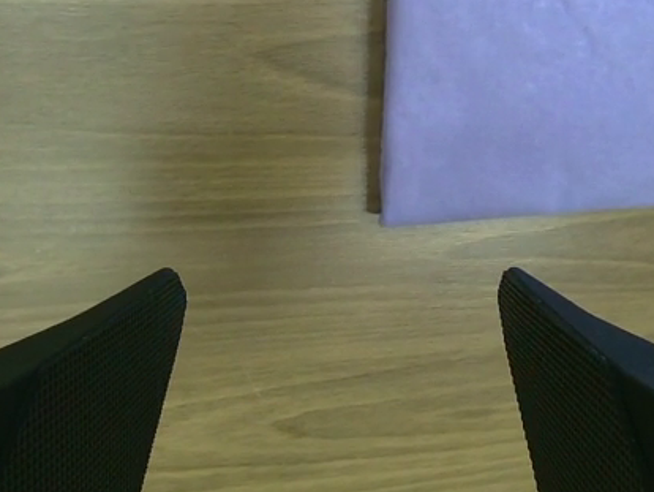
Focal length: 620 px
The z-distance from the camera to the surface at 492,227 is twenty-two centimetres.
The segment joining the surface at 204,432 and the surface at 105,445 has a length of thirteen centimetres.
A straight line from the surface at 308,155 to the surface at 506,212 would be seven centimetres long.
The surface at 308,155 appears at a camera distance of twenty centimetres.
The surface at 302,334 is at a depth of twenty-three centimetres.
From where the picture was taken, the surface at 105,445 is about eleven centimetres away.
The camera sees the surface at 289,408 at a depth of twenty-four centimetres.
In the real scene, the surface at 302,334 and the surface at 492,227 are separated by eight centimetres, point to point.
